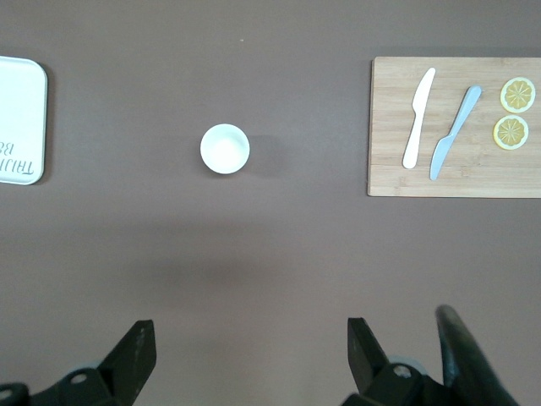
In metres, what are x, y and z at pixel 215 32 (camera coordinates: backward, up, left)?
(-0.569, 0.301, 0.099)

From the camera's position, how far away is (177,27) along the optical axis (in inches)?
22.41

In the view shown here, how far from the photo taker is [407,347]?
60.8cm

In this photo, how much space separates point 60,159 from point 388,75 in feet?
1.982

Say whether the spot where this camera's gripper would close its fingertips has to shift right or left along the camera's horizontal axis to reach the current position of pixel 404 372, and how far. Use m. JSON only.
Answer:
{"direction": "right", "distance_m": 0.052}

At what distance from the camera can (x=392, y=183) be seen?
0.574 metres

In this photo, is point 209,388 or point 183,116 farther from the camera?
point 209,388

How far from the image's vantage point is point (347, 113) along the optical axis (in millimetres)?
577

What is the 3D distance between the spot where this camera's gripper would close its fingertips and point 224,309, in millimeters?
473

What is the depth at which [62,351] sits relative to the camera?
2.040 ft

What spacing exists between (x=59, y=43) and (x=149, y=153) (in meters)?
0.248

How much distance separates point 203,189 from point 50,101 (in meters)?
0.318

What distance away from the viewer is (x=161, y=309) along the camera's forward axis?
2.009ft

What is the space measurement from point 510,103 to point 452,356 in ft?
2.028

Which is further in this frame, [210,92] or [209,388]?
[209,388]

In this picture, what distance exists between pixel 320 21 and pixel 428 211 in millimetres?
386

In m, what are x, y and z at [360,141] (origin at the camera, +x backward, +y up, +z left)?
(-0.581, 0.111, -0.156)

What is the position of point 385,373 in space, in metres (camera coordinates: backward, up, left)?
(-0.104, -0.054, -0.036)

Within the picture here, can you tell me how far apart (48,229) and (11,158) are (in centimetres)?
14.4

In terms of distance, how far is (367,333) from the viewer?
131mm

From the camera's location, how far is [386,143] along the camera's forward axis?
56.8 cm

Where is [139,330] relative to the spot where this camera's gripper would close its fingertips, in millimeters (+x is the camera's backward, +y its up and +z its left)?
(28, 7, 45)

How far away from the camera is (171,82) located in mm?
578

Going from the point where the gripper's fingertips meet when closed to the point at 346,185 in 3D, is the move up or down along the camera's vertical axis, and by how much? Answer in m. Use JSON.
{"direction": "up", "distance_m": 0.093}
